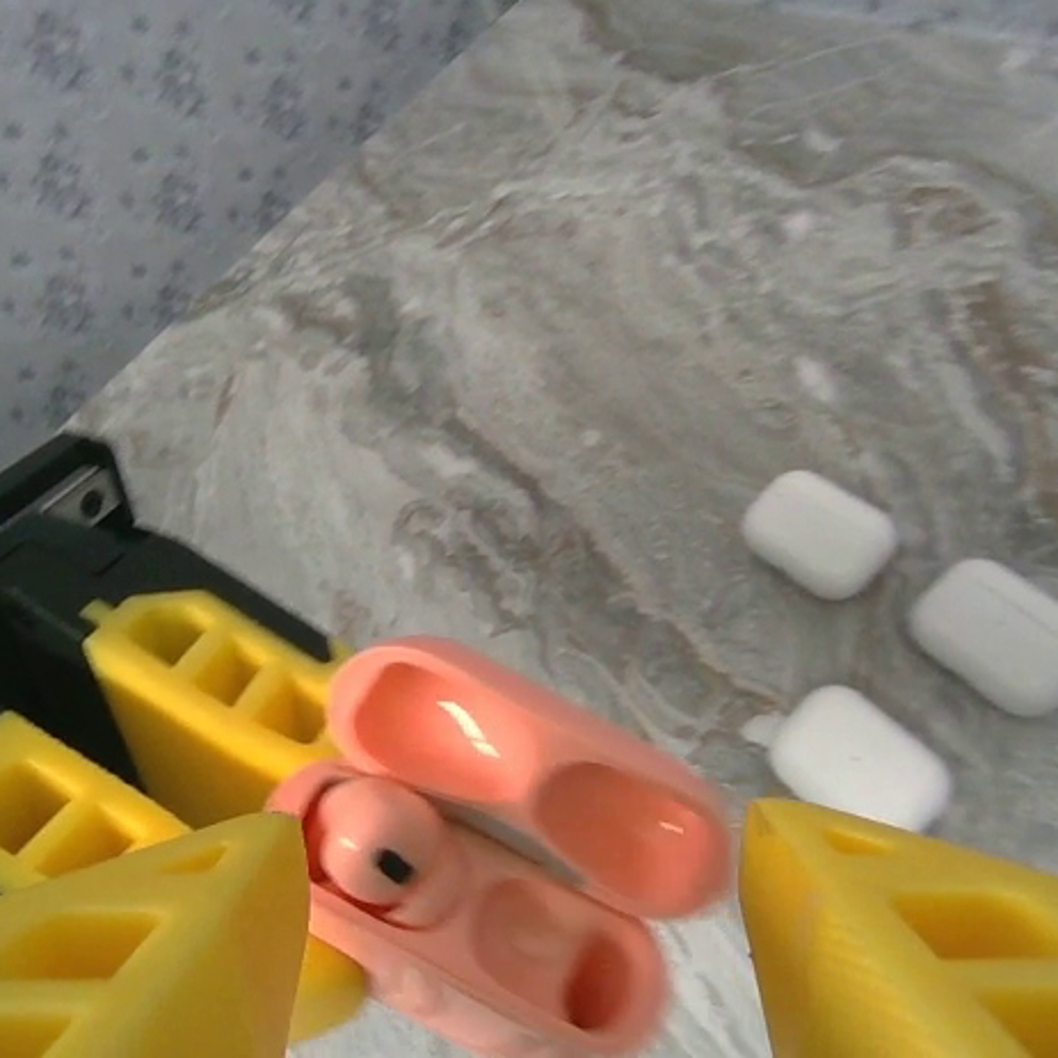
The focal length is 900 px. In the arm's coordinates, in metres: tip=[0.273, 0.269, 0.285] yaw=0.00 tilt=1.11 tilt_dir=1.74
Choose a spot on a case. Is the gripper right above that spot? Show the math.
Case: pixel (510, 967)
Where the gripper would land: (615, 922)
Offset right in the picture: about -0.013 m
Offset up in the picture: about -0.006 m
Picture right, in the arm's axes = (cos(yaw), sin(yaw)) = (cos(0.00), sin(0.00)) = (1.000, 0.000)
Picture up, in the arm's axes = (-sin(yaw), cos(yaw)) = (0.000, 1.000)
Move = offset right * picture right + offset up * picture up = -0.013 * (1.000, 0.000) + (-0.006) * (0.000, 1.000) = (-0.013, -0.006) m
New position = tip + move = (0.273, 0.269) + (-0.013, -0.006) = (0.260, 0.263) m
Length of the move = sqrt((-0.013)^2 + (-0.006)^2) = 0.014 m
Lined up (within 0.02 m)? 0.014 < 0.02, so yes
